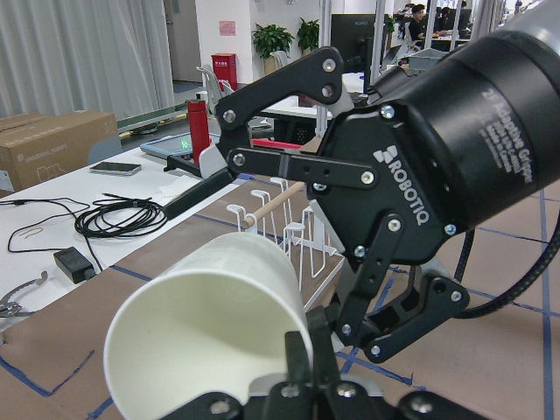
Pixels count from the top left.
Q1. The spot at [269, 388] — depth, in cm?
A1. The depth is 12.6 cm.

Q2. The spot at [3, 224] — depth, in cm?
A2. The depth is 106.8 cm.

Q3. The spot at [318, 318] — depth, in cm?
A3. The depth is 21.1 cm.

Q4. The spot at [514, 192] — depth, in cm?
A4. The depth is 16.8 cm.

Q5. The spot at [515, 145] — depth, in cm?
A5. The depth is 15.9 cm.

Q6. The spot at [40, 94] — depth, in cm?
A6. The depth is 339.7 cm.

